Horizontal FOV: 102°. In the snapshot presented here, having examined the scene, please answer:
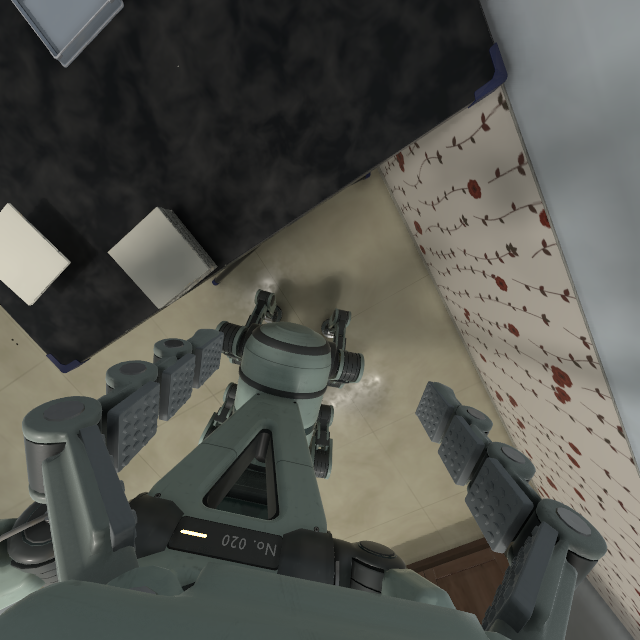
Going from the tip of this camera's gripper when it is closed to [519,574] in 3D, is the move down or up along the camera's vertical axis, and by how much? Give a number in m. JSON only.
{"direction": "down", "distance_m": 0.026}

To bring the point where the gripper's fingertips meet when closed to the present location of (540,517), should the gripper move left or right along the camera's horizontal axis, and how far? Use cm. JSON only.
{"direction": "right", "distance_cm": 6.3}

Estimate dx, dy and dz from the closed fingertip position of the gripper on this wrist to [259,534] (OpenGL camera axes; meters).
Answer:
(-0.087, -0.270, -0.213)

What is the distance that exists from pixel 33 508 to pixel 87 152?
1.625 feet

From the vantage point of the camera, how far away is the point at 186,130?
1.235 feet

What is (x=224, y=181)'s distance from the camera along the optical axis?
39.4 centimetres

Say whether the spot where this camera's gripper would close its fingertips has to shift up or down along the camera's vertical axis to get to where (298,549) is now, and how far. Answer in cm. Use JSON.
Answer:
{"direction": "down", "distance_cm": 27.7}

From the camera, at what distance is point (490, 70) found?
346 millimetres

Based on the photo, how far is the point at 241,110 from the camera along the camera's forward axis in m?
0.368

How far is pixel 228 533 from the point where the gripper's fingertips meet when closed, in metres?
0.356

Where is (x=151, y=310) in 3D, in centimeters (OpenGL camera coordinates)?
(-29.8, 1.7, -45.5)

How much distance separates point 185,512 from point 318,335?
1.563 ft

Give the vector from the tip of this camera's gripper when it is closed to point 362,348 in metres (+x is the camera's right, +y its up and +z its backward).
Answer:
(0.200, -0.105, -1.077)

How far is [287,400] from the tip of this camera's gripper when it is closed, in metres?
0.560

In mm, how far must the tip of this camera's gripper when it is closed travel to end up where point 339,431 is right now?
1337

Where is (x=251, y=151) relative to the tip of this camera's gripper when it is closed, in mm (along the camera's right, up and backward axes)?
(-104, 281, -235)

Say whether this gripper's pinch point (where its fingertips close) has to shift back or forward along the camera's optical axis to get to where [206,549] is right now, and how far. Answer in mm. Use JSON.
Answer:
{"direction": "forward", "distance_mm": 183}

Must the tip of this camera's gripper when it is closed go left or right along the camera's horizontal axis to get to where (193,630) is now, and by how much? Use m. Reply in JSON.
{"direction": "left", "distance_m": 0.016}

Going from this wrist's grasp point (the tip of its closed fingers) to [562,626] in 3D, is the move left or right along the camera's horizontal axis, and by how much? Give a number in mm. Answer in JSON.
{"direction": "right", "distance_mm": 50}

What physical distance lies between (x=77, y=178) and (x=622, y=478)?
126.0cm
